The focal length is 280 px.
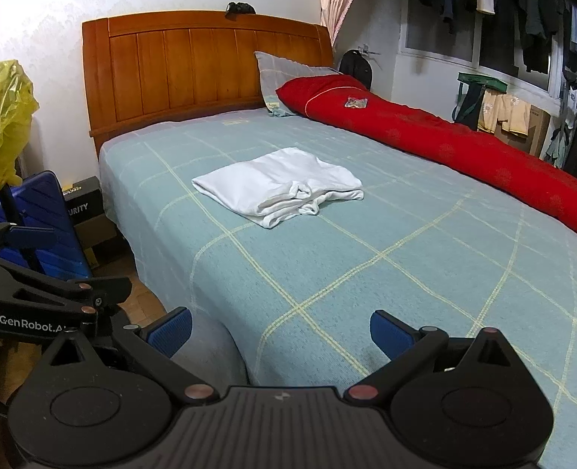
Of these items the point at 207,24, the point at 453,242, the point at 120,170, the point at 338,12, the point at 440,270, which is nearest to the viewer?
the point at 440,270

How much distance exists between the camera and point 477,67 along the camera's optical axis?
5.383ft

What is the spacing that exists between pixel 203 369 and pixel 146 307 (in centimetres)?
73.4

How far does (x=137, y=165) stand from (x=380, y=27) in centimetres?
232.1

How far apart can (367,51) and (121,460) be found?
249.0 centimetres

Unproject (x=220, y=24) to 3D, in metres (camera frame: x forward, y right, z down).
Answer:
(1.016, -0.312, -0.997)

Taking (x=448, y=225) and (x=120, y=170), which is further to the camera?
(x=120, y=170)

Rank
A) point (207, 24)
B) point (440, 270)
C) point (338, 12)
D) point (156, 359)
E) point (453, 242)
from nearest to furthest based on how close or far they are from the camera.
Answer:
point (156, 359), point (440, 270), point (453, 242), point (207, 24), point (338, 12)

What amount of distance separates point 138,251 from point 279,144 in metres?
0.477

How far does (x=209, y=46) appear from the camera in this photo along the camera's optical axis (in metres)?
1.033

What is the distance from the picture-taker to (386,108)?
952 mm

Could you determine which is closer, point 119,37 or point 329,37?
point 119,37

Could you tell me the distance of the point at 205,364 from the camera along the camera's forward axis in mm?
287

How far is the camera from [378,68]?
204.7cm

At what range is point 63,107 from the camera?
0.767 m

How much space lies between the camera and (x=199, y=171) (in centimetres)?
56.0

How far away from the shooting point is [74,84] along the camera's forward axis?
2.465 ft

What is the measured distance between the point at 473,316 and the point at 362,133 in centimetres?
81.2

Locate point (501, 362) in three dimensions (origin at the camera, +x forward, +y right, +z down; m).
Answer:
(0.060, 0.066, 0.038)

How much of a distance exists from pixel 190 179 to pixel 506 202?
767mm

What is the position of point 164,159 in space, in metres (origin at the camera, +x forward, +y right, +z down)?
(0.631, -0.307, -0.191)

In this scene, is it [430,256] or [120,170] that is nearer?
[430,256]

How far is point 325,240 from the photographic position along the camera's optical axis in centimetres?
37.3
